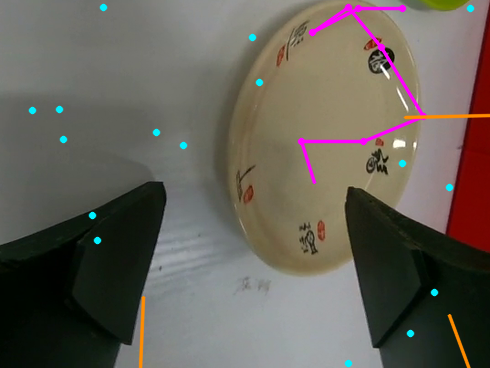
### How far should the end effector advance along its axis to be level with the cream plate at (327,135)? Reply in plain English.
The forward distance from the fingertips along the gripper's pointing direction to the cream plate at (327,135) is 5.8 cm.

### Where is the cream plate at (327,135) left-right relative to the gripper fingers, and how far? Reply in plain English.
The lateral shift required before the jaws line up with the cream plate at (327,135) is 4.1 cm right.

